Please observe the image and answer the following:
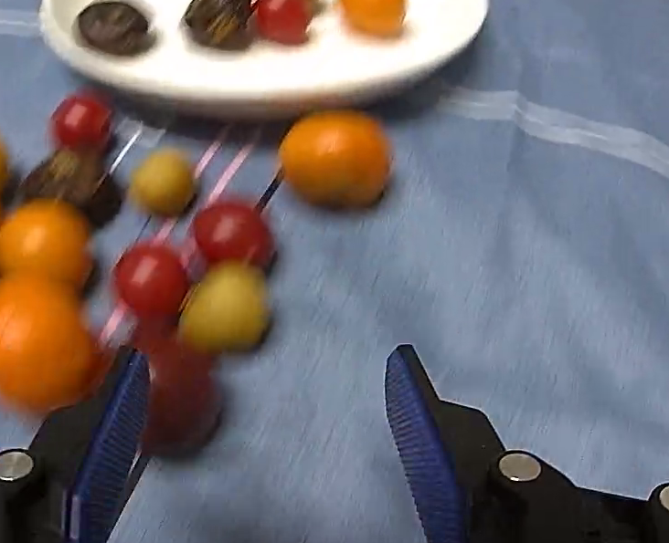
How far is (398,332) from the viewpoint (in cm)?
19.2

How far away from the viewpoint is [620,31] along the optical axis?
1.075 feet

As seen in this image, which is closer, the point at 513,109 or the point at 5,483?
the point at 5,483

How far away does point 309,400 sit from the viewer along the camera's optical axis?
0.578ft

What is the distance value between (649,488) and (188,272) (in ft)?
0.571

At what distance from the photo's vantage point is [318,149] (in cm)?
20.0

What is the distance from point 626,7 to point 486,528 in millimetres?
416

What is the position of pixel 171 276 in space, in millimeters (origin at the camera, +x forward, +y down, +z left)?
(178, 2, 53)

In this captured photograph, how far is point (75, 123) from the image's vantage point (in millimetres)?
219

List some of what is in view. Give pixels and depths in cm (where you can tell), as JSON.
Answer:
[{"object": "small orange", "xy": [372, 4], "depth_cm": 26.7}, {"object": "white plate", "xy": [440, 34]}]

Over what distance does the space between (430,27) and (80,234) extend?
8.69 inches

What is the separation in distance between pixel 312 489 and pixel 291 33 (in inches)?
8.60

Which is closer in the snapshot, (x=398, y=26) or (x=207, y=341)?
(x=207, y=341)

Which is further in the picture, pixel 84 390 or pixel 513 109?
pixel 513 109

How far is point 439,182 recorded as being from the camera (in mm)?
234

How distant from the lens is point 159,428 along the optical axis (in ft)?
0.466

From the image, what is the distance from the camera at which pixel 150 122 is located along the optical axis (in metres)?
0.249

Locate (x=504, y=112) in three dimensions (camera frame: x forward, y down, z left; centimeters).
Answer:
(26.4, -7.7, -8.6)
